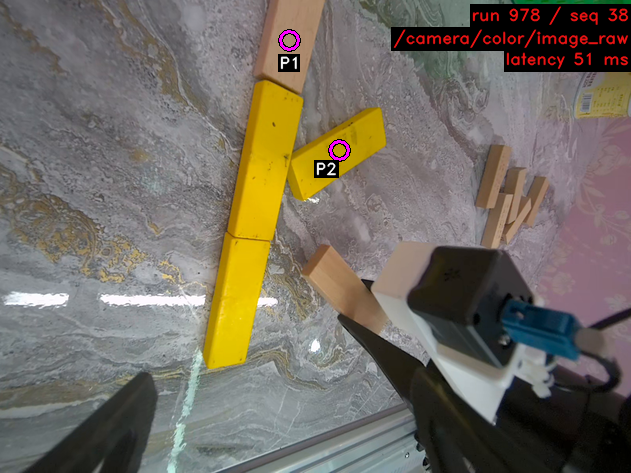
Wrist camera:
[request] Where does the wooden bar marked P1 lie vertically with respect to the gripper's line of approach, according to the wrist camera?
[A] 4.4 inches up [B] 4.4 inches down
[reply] A
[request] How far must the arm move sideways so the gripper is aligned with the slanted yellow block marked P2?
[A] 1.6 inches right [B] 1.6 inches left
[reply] A
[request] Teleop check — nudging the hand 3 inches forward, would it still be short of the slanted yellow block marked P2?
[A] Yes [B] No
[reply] A
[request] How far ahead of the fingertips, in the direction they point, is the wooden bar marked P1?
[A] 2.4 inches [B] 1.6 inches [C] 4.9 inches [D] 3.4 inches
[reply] C
